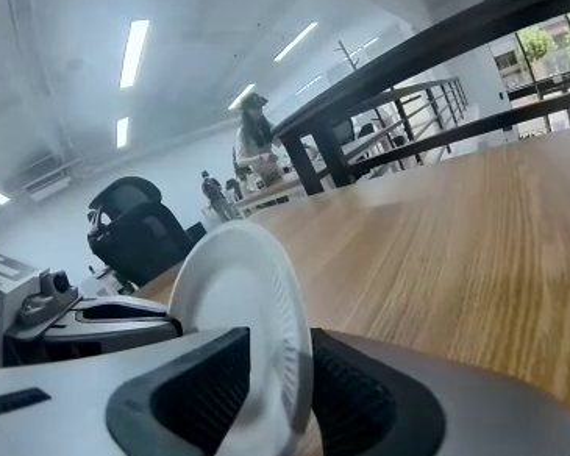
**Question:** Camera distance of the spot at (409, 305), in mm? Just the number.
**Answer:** 173

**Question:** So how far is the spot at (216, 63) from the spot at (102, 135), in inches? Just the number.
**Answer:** 120

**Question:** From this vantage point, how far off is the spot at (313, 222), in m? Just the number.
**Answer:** 0.49

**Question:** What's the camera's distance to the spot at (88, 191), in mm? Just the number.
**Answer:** 4451

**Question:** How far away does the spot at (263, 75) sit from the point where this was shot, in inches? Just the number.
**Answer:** 223

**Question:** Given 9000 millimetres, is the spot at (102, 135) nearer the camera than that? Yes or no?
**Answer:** Yes

